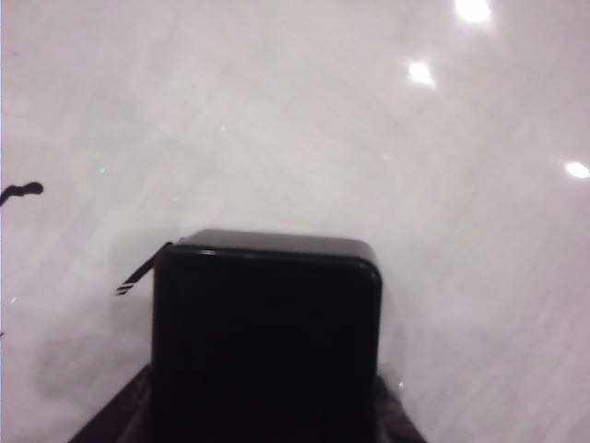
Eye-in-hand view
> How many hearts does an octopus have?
Three hearts
> Report the depth value at the eraser at (267, 341). Answer in cm.
9.5 cm
> How far is the spot at (577, 154) located from the spot at (477, 104), in cm?
2.9 cm
> Distance of the spot at (1, 131) from the lens, in cm?
11.6 cm
> how far is it the eraser at (267, 341) to the spot at (1, 131)
Answer in cm.
9.3 cm
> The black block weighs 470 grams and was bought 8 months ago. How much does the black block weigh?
The black block weighs 470 grams.
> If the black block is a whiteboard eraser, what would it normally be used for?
It would be used to wipe marker ink off a whiteboard.
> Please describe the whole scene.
A black block with rounded corners sits at the bottom of the view against a glossy, pale surface. A few dark strokes are visible on the left side, and bright lights reflect off the surface. Dark shapes that may be gripper fingers show at the bottom on either side of the block.
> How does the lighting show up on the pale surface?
Several bright spots of light reflect off the shiny surface, mostly towards the right.
